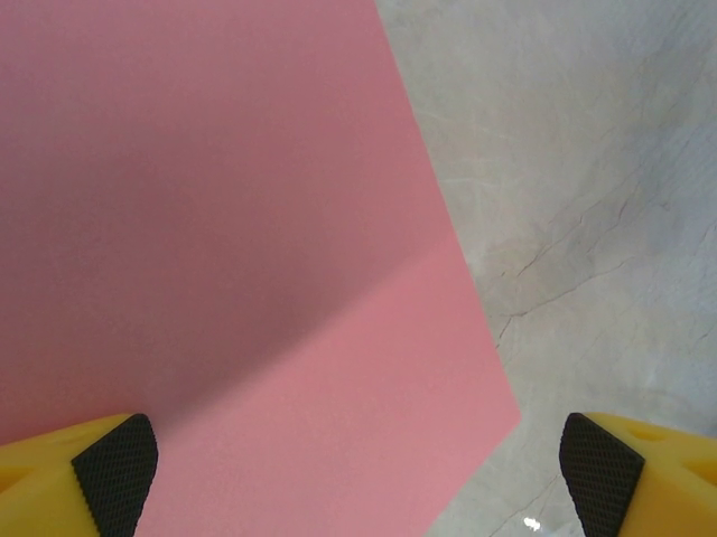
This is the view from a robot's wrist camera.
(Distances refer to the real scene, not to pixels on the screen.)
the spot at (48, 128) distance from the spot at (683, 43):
30 cm
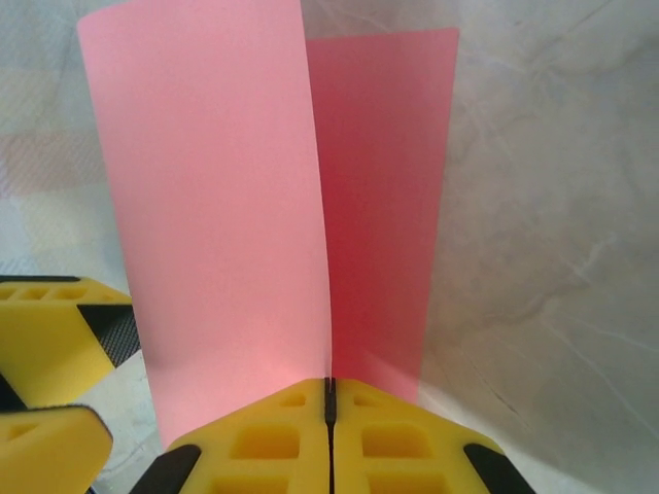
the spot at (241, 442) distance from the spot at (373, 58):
8 cm
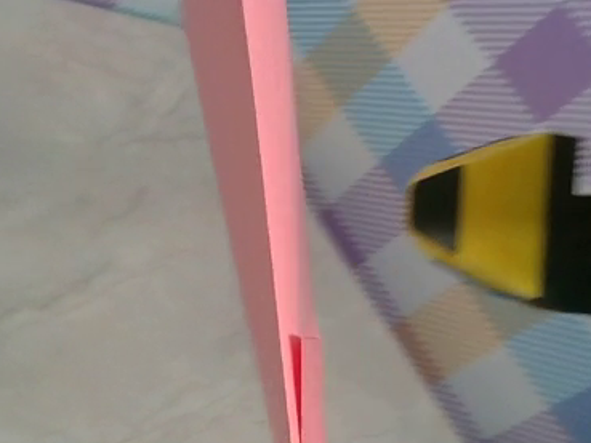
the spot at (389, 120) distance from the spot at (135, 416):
50 cm
